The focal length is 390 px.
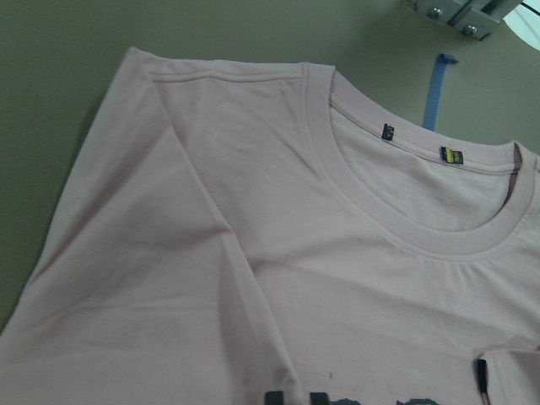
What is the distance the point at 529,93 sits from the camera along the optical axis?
1.064 feet

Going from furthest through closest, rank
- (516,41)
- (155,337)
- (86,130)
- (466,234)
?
(516,41) → (466,234) → (86,130) → (155,337)

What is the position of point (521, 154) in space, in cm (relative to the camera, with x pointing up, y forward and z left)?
(3.8, 30.1, -19.3)

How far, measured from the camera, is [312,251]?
235 mm

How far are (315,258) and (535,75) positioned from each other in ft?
0.865

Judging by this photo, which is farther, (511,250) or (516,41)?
(516,41)

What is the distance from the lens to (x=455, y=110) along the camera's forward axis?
0.975ft

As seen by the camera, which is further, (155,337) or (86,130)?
(86,130)

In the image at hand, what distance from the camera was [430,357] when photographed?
0.237m

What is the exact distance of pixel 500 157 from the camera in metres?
0.296

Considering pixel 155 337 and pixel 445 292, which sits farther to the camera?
pixel 445 292

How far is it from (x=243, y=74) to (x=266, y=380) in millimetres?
185

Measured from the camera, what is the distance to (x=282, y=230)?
0.767 feet

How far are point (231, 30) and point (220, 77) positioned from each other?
0.038 meters

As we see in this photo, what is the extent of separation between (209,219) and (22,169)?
10.1 cm

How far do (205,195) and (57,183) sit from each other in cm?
7.8

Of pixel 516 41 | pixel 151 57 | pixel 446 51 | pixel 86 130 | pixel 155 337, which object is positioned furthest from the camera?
pixel 516 41

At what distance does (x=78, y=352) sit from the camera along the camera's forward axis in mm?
188

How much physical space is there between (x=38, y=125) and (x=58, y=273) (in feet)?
0.270

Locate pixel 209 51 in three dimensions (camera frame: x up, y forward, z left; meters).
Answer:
(0.100, 0.255, 0.040)

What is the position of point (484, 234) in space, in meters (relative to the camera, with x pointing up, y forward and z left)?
(-0.021, 0.272, -0.149)

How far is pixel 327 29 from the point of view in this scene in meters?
0.286

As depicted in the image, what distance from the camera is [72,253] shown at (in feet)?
0.655
